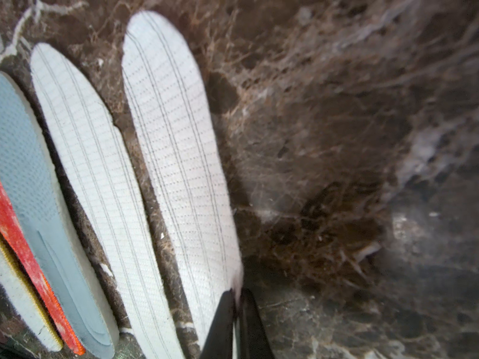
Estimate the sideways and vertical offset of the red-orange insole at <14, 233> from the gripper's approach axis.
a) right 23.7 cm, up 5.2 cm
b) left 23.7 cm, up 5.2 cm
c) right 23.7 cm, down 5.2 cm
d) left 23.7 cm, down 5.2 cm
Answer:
d) left 23.7 cm, down 5.2 cm
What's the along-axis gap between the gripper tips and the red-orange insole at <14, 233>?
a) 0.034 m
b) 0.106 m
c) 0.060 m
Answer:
b) 0.106 m
